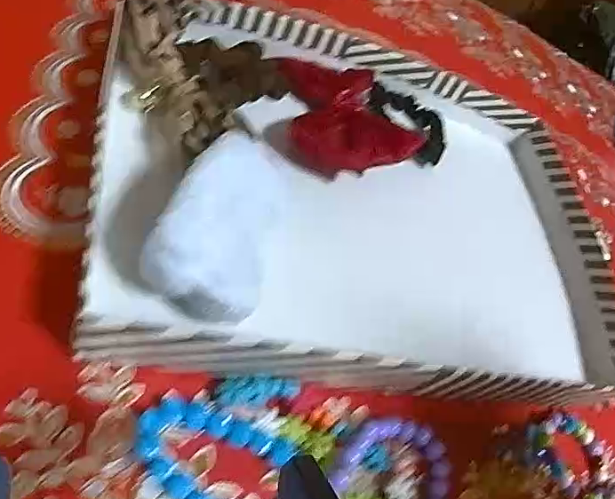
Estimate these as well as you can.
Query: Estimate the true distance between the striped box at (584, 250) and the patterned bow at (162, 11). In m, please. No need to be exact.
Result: about 0.31 meters
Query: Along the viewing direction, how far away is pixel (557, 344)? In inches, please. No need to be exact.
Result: about 13 inches
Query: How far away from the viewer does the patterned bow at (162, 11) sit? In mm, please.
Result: about 269 millimeters
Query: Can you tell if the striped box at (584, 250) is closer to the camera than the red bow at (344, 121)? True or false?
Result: false
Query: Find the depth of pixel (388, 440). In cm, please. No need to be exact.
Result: about 23 centimeters
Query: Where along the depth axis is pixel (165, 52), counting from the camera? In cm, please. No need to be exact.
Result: about 27 centimeters
